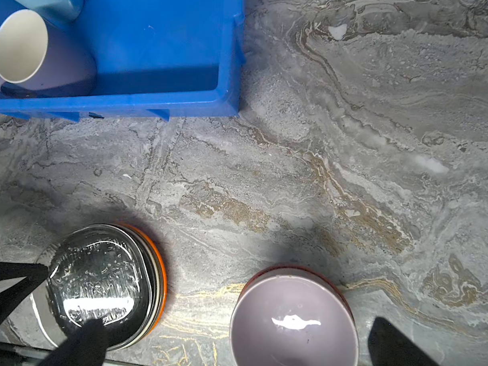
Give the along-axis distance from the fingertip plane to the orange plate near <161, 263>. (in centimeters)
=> 20.3
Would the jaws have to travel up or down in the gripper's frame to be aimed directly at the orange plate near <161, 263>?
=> down
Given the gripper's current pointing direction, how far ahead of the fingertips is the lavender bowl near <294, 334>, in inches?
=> 4.9
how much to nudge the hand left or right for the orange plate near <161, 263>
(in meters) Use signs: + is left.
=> 0.094
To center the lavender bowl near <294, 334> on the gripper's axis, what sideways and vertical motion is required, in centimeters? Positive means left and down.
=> (-6.4, 17.8)
